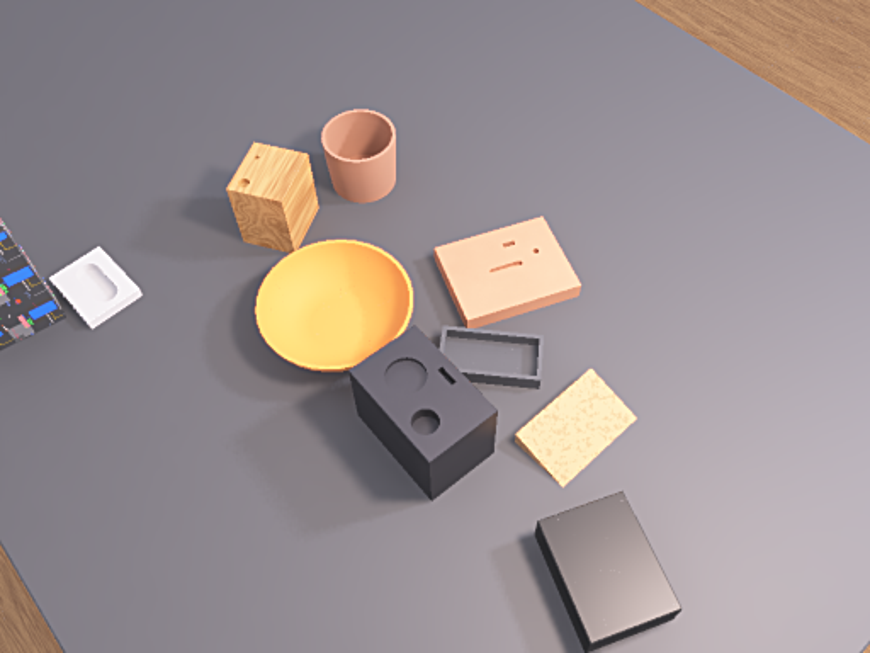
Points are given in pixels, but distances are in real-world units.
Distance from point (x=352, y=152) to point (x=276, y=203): 14.8 centimetres
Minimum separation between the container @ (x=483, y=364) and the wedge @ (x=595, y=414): 2.1 centimetres
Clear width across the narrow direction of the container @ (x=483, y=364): 3.8 centimetres
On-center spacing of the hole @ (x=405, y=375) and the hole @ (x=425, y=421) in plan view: 4.2 centimetres
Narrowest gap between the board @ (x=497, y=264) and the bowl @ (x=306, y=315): 4.2 centimetres
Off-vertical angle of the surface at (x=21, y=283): 0 deg
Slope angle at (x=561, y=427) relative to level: 16 deg
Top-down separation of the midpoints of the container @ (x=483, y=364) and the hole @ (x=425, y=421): 11.1 centimetres
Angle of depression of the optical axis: 57 deg
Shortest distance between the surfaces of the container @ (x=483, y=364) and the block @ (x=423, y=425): 0.8 centimetres
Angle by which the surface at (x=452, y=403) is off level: 0 deg
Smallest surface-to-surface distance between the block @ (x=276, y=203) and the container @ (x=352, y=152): 2.3 centimetres
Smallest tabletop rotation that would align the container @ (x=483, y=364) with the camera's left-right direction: 7 deg
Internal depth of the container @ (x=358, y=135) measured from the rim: 5.6 centimetres
